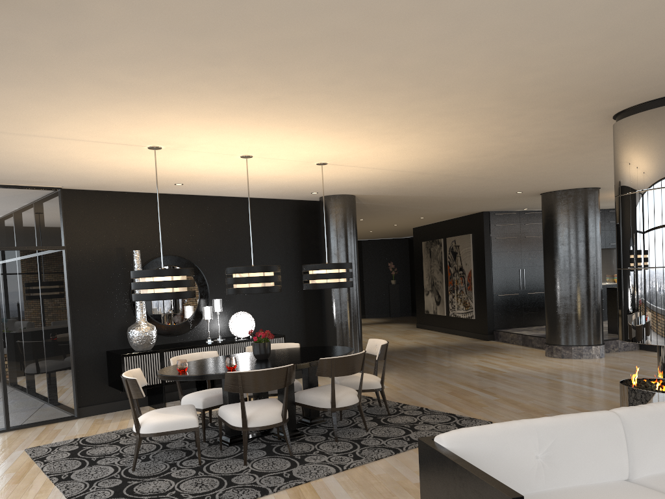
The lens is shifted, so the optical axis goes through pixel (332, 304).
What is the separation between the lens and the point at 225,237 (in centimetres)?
803

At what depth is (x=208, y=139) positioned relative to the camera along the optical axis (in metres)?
4.78

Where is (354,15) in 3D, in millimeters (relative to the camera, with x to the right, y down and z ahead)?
(103, -1327, 2638)

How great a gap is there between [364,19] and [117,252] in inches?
210

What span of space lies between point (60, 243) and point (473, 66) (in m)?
5.29

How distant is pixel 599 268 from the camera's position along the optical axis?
9219mm

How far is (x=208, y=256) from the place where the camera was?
7.89m

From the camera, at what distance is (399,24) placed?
2.75 metres

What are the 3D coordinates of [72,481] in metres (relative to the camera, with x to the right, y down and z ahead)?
(-2.08, 1.41, 4.59)

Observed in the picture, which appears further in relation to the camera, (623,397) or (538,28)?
(623,397)

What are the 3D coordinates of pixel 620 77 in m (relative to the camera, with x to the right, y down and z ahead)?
(1.87, -1.47, 3.72)

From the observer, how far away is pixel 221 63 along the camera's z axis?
3.13 meters

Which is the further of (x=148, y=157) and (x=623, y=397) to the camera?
(x=148, y=157)

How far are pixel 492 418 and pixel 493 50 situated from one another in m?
3.86

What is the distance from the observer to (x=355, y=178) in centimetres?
709

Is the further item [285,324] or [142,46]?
[285,324]

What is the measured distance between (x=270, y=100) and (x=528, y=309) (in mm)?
9844

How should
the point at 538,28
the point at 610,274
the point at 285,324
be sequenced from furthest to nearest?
the point at 610,274 → the point at 285,324 → the point at 538,28

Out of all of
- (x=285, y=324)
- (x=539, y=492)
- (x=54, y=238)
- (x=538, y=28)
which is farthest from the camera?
(x=285, y=324)

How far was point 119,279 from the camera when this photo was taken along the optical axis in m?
7.16

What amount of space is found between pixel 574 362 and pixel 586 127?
4889 millimetres

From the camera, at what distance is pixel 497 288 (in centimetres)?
1216

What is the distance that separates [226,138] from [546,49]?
2629 mm
